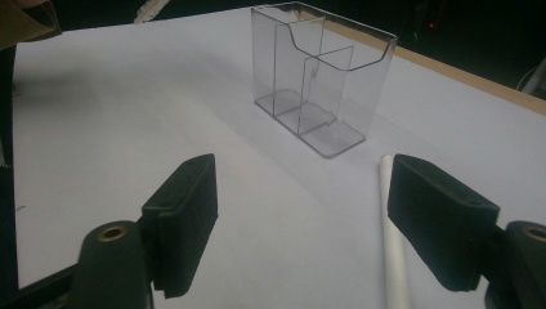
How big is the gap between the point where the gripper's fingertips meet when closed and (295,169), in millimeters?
135

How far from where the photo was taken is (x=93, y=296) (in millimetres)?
45

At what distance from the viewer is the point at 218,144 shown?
26.8cm

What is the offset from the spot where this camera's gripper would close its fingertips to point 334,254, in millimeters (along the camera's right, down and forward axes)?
(32, 60, 74)

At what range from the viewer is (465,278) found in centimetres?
6.8

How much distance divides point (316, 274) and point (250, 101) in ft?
0.712

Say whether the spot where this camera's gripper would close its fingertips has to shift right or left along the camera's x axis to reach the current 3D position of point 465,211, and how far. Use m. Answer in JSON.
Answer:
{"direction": "right", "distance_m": 0.036}

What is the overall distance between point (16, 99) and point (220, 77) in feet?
0.755

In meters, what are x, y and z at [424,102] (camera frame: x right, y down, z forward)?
(0.188, -0.065, 0.346)

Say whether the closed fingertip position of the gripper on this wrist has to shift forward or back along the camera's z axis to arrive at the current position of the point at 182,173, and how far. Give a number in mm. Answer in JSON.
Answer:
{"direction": "back", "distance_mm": 30}

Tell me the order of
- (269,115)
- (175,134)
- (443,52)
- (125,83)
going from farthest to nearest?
(443,52) > (125,83) > (269,115) > (175,134)

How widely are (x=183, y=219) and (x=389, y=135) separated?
267 mm

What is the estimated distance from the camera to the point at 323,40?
0.919ft

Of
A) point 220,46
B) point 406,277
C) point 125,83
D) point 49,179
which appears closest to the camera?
point 406,277

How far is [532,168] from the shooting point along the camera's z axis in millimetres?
260

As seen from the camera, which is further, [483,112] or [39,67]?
[39,67]

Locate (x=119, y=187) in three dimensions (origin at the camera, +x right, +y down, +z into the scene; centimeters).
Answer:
(-12.3, 2.6, 22.2)

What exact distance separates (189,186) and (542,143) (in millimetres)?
373

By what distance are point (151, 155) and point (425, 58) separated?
1.590 feet

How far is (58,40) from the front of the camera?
1.468 ft

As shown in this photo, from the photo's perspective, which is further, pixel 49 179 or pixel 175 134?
pixel 175 134

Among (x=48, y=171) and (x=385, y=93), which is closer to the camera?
(x=48, y=171)

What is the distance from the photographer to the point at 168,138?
0.272 metres

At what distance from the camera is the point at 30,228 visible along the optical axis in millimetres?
190

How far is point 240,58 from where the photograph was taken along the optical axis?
42.5 cm

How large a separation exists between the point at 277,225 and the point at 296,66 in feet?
0.435

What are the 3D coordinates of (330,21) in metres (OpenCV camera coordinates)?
(0.055, -0.127, 0.267)
